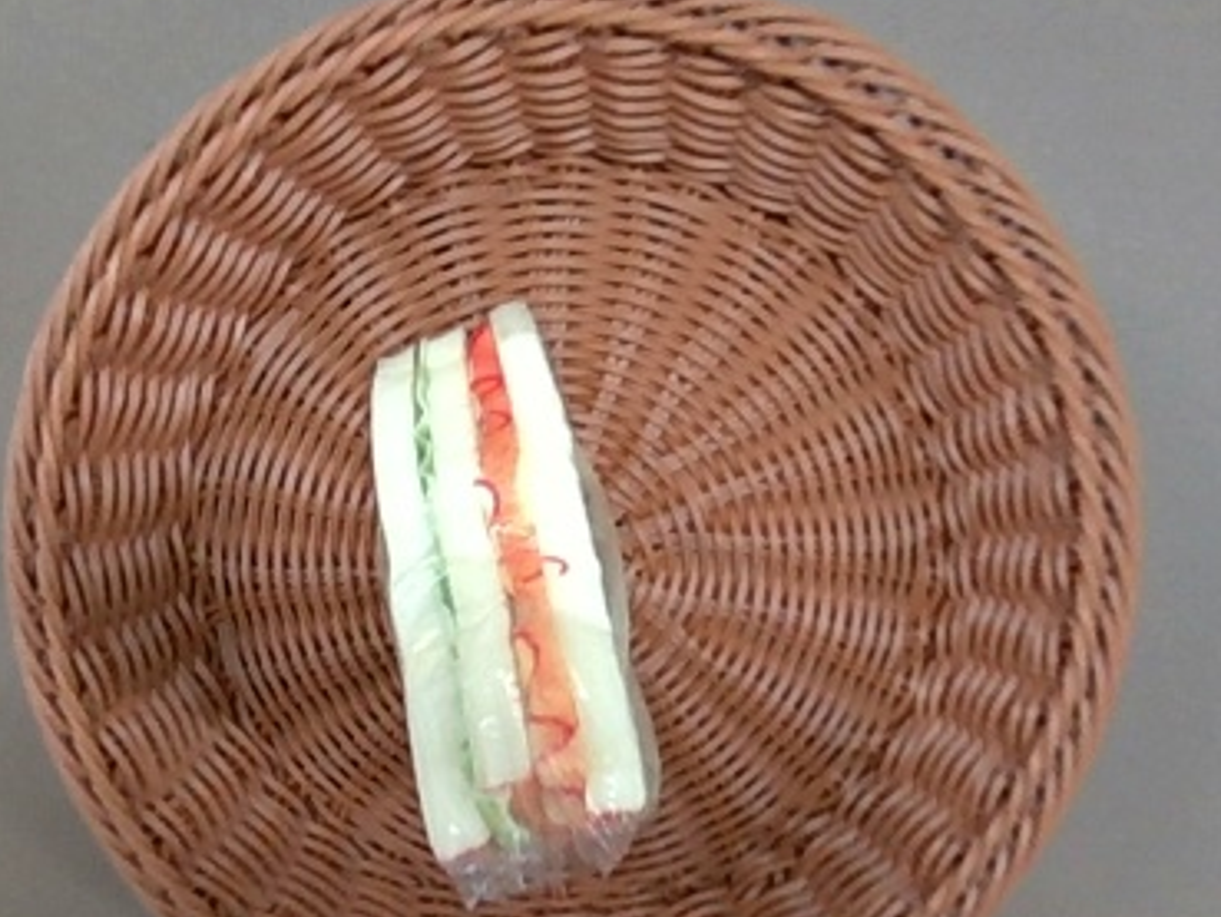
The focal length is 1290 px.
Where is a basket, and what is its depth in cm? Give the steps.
Position in the image: (881, 342)
Edge pixels: (103, 843), (1045, 215)
Size in the image = √((1045 - 103)² + (843 - 215)²) = 1132 px
True size ≈ 29.1 cm
Distance = focal length · true size / size in the image = 1290 · 29.1 / 1132 = 33.2 cm
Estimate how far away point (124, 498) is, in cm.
35.5
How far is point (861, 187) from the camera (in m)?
0.32
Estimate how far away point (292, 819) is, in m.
0.39
